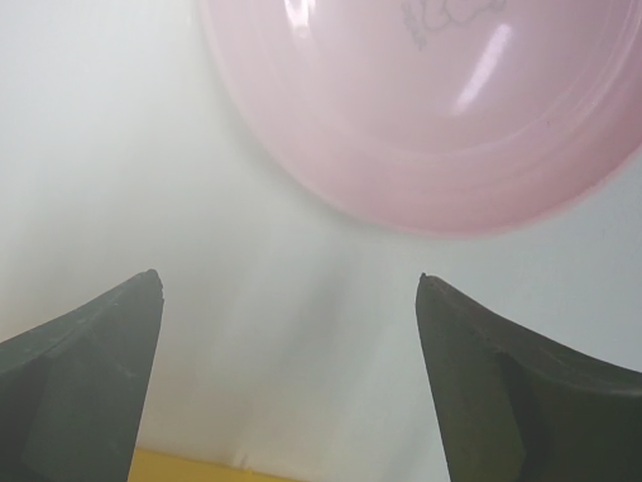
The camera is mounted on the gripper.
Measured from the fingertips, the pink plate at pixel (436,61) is 4 inches away.
